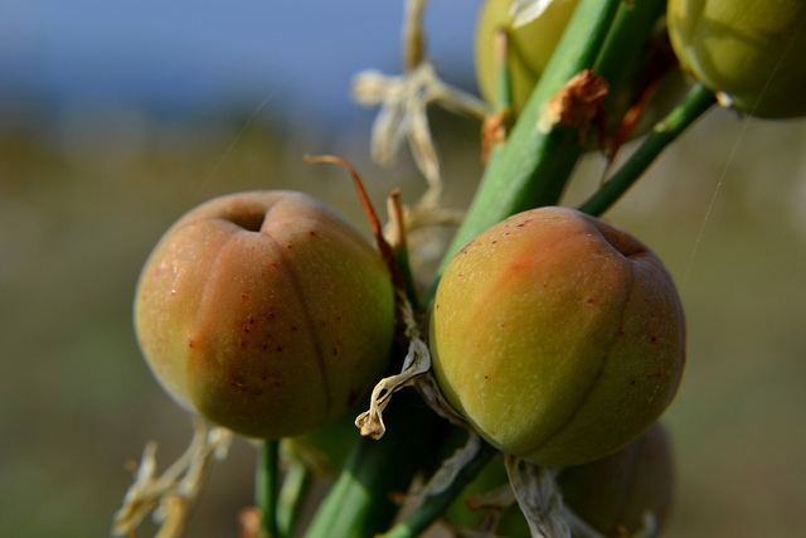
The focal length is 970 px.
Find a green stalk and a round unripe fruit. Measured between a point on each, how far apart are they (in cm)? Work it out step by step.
Green stalk: at (651, 149), depth ≈ 4.7 cm
Round unripe fruit: at (265, 314), depth ≈ 4.3 cm
Gap in the image plane ≈ 2.0 cm
Depth gap = 4.7 - 4.3 = 0.4 cm
Distance = √(gap in the image plane² + depth gap²) = √(2.0² + 0.4²) = 2.0 cm
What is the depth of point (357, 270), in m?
0.045
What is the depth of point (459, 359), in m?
0.043
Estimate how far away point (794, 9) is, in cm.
4.2
